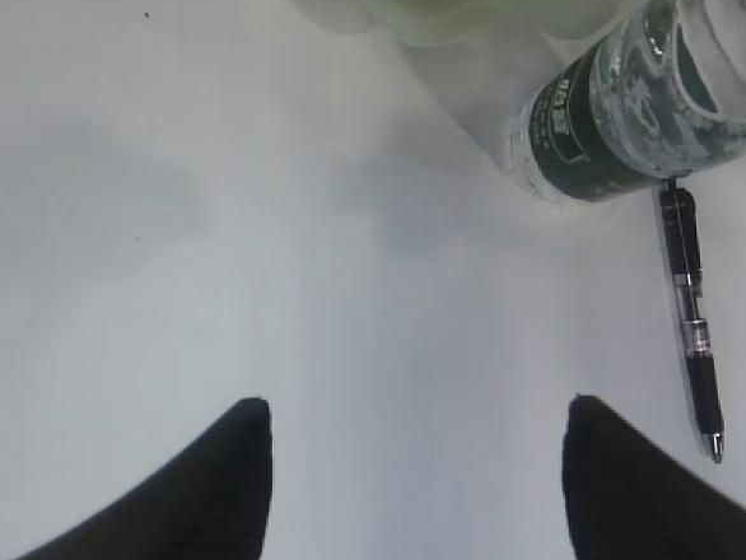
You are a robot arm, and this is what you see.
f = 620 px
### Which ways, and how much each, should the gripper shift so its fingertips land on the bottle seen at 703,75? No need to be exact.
3 inches right, 2 inches up, 3 inches forward.

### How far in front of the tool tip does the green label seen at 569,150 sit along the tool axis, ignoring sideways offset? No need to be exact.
Around 5 inches.

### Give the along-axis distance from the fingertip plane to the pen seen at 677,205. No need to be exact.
Around 8 inches.

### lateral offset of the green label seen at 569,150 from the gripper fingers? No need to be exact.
2 inches right.

